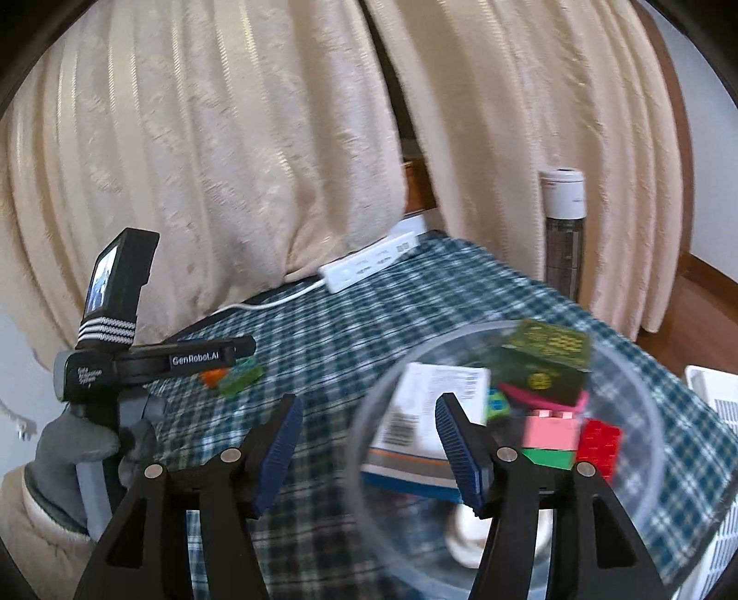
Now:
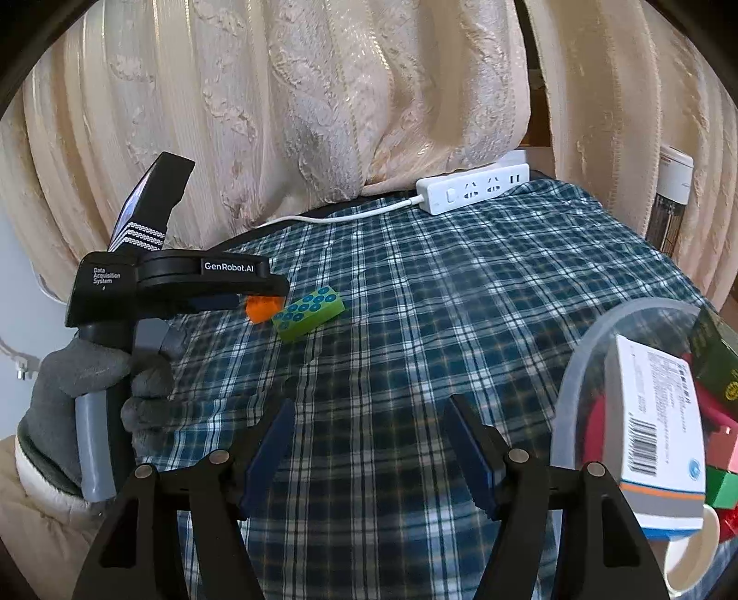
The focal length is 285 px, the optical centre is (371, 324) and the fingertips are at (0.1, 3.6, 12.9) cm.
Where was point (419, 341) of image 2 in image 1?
[303, 387]
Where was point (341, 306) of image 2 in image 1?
[261, 371]
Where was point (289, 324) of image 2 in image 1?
[229, 386]
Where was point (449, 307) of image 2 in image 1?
[326, 363]
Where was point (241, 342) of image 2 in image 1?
[201, 400]
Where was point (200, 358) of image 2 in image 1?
[174, 413]
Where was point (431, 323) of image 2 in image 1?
[312, 375]
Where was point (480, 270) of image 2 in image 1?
[353, 333]
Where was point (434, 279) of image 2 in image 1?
[321, 345]
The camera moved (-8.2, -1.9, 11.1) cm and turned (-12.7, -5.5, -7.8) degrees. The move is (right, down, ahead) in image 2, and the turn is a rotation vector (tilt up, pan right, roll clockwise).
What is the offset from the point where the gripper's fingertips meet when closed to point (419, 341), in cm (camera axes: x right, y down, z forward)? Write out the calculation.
Same point in image 1: (303, 387)
Lens distortion: small
Corrected for the turn = (303, 387) rotated by (12.7, 5.5, 7.8) degrees = (329, 315)
Parallax in x = 329 - 419 = -90 px
Pixels from centre = 329 - 371 = -42 px
Depth = (focal length * move right - pixels from centre * move ahead) / parallax = (285 * (-8.2) - (-42) * 11.1) / (-90) = (-2337 - (-466.2)) / (-90) = -1870.8 / (-90) = 20.8 cm
Right of the camera = (x - centre x) * depth / focal length = (419 - 371) * 20.8 / 285 = 3.5 cm
Down from the camera = (y - centre y) * depth / focal length = (341 - 324) * 20.8 / 285 = 1.2 cm
Offset = (right, down, depth) - fingertips = (3.5, 1.2, 20.8) - (0.1, 3.6, 12.9) = (3.4, -2.4, 7.9) cm
Would closing now pinch that exact spot? no
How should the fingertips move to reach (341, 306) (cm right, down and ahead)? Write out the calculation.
Same point in image 1: (261, 371)
Lens distortion: too large to triangulate
Estimated depth: about 24.0 cm
Right of the camera = (x - centre x) * depth / focal length = (341 - 371) * 24.0 / 285 = -2.5 cm
Down from the camera = (y - centre y) * depth / focal length = (306 - 324) * 24.0 / 285 = -1.5 cm
Offset = (right, down, depth) - fingertips = (-2.5, -1.5, 24.0) - (0.1, 3.6, 12.9) = (-2.6, -5.1, 11.1) cm
Would closing now pinch that exact spot? no
